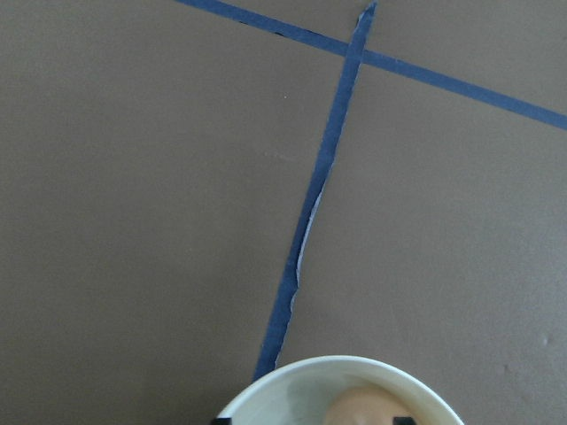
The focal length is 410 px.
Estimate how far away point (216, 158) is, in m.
0.23
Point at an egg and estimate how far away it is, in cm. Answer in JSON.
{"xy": [363, 408], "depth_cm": 19.7}
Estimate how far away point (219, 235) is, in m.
0.22
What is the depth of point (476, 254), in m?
0.23
